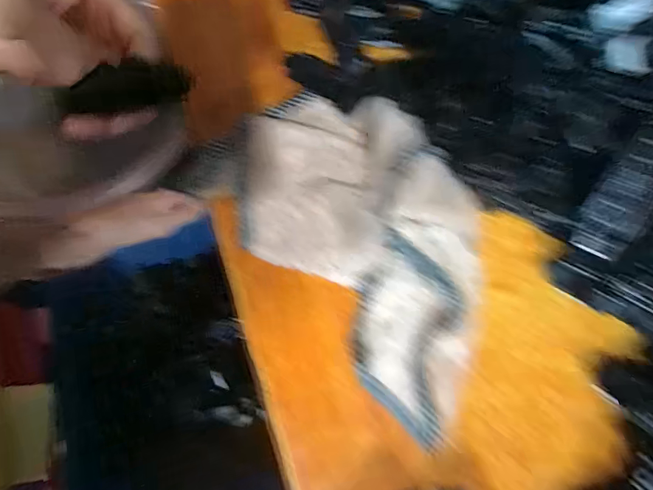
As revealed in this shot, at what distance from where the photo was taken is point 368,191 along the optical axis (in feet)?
0.772

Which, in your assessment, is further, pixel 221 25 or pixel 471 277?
pixel 221 25

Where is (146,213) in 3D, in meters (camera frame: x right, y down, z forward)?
(-0.222, -0.039, 0.507)

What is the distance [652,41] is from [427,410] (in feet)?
0.684

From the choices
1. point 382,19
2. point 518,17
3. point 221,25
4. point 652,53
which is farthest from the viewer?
point 221,25

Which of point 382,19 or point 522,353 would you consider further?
point 382,19

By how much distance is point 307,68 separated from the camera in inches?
10.17

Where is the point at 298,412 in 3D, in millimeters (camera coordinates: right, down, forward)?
(-15, 89, 218)

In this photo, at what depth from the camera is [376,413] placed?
220 mm

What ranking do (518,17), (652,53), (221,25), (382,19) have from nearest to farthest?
(652,53) < (518,17) < (382,19) < (221,25)

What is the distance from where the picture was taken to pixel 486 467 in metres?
0.216

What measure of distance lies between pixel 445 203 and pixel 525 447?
0.451ft

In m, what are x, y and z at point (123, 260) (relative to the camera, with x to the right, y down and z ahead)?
(-0.320, 0.024, 0.647)

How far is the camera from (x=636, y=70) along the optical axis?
19.7 centimetres

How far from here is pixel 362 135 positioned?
241mm

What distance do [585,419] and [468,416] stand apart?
0.065 m

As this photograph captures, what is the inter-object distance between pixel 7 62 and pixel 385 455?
0.967 ft

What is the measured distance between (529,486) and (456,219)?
0.476 feet

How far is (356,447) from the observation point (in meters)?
0.216

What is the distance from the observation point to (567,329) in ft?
0.768

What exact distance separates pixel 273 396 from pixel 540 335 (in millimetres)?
154

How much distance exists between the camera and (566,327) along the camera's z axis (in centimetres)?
23.4
